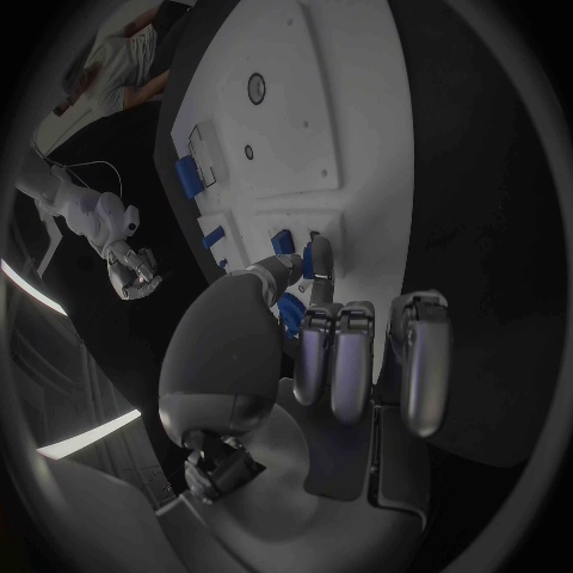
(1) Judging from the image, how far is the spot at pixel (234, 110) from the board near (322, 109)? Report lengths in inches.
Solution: approx 4 in
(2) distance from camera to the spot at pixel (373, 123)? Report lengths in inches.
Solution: 3 in, roughly.
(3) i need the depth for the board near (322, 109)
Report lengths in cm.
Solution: Somewhere near 8 cm.
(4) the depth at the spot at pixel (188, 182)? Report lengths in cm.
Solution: 23 cm, roughly.
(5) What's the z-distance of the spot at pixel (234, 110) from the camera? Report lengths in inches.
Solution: 5 in, roughly.
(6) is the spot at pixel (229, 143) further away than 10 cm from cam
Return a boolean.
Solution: true
